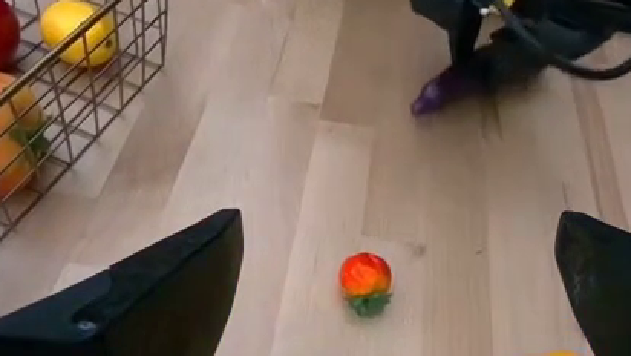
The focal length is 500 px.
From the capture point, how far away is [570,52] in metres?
0.32

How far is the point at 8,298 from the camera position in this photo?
316 millimetres

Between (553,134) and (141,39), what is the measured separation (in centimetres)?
37.9

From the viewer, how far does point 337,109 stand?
42.2 centimetres

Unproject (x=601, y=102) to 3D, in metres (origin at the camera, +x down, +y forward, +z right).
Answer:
(-0.074, 0.462, 0.279)

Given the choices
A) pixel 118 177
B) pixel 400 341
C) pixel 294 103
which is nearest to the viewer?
pixel 400 341

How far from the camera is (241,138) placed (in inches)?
15.58

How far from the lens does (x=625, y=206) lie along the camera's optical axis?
392 millimetres

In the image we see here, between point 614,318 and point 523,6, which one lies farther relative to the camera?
point 523,6

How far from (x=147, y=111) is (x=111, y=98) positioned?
3.3 centimetres

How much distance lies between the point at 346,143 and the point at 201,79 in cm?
13.8

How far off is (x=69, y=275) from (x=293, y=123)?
0.19 m

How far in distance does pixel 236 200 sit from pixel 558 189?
0.846ft

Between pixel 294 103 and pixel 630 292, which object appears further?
pixel 294 103

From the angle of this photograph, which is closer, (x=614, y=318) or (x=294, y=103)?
(x=614, y=318)

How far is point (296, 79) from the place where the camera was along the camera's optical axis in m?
0.44

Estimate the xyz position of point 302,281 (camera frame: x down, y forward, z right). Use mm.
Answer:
(68, 336, -8)

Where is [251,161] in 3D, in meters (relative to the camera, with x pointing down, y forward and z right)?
(-0.013, 0.385, -0.048)

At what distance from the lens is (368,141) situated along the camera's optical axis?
40.6 centimetres

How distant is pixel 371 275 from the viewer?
0.31 meters

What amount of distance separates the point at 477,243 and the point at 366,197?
0.09 metres

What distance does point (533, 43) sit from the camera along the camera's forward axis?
1.072 feet

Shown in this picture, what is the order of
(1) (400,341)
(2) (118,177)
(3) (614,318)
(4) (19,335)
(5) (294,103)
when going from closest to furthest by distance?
(4) (19,335), (3) (614,318), (1) (400,341), (2) (118,177), (5) (294,103)
